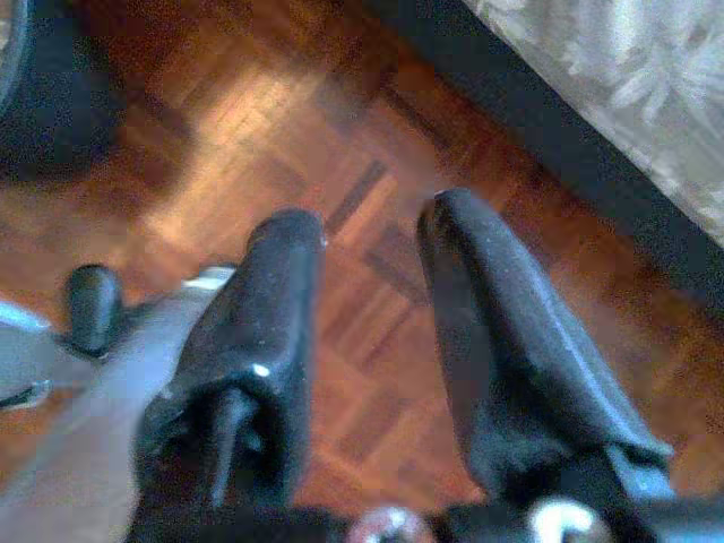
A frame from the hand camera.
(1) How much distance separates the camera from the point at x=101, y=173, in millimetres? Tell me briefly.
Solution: The camera sees the point at x=101, y=173 at a depth of 594mm.
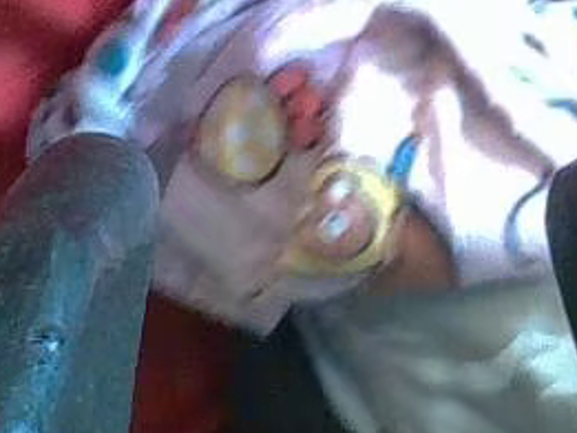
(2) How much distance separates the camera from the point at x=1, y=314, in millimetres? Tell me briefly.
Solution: The camera sees the point at x=1, y=314 at a depth of 66mm.
